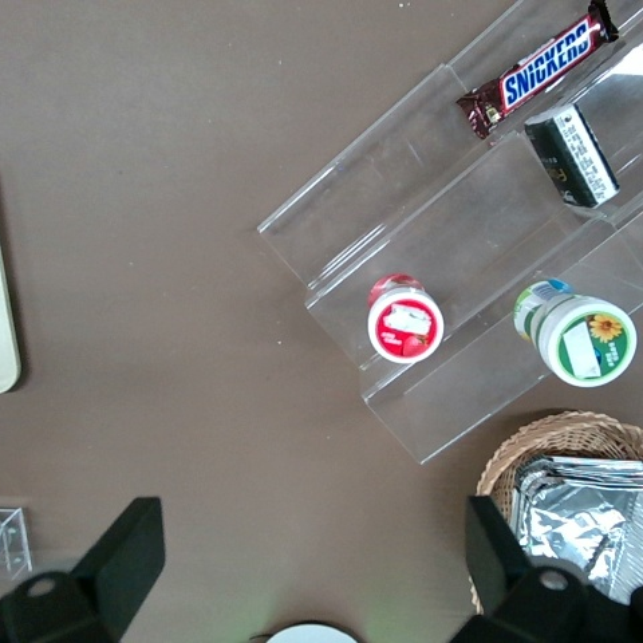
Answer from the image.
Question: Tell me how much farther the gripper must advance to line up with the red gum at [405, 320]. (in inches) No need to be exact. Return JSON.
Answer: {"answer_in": 9}

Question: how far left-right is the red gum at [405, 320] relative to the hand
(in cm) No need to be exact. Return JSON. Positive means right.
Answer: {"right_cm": 5}

